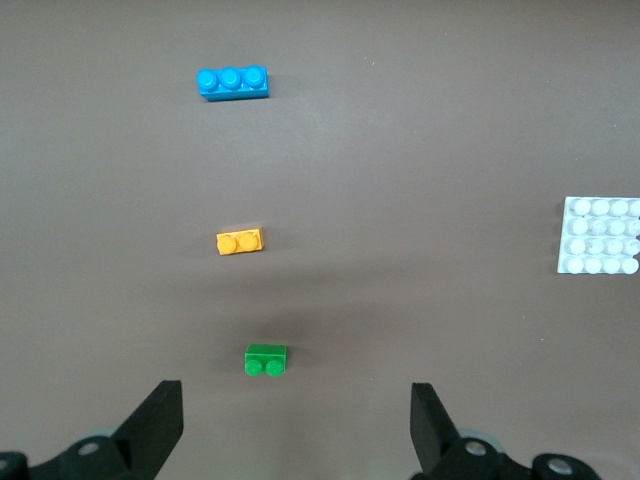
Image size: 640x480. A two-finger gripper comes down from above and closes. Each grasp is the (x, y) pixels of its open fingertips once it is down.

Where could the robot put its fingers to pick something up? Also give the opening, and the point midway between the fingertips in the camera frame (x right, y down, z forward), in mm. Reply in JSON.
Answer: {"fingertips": [[239, 223], [244, 256]], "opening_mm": 50, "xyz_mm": [-123, -6, 586]}

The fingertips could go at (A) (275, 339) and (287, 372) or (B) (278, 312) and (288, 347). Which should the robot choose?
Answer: A

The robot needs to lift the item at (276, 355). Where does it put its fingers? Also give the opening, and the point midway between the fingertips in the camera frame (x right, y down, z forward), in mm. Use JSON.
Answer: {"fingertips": [[240, 361], [293, 353]], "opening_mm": 86, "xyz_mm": [-89, 180, 618]}

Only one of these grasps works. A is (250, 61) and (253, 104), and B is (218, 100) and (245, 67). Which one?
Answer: A

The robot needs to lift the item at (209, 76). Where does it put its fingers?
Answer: [[232, 64], [237, 103]]

